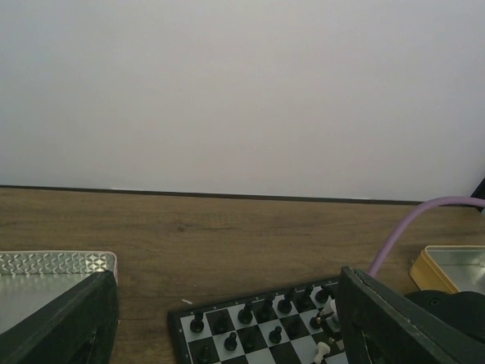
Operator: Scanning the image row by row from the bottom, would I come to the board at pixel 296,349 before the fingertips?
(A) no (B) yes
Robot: (B)
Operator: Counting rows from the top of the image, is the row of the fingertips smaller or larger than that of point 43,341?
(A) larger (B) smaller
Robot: (B)
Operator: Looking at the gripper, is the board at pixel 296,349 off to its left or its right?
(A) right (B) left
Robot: (A)
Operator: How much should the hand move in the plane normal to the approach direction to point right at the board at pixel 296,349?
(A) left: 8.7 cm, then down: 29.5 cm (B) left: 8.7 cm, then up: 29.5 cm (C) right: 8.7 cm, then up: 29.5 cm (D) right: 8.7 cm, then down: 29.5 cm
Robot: (D)
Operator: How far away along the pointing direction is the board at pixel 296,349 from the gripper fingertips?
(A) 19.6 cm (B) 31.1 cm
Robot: (A)
